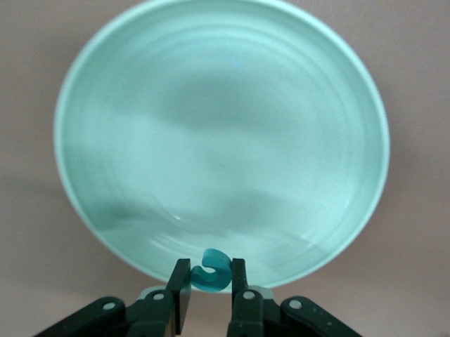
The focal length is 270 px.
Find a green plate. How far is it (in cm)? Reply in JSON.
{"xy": [221, 140], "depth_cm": 17.7}
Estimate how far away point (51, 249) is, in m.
0.234
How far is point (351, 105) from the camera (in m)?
0.154
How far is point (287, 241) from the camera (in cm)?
20.5
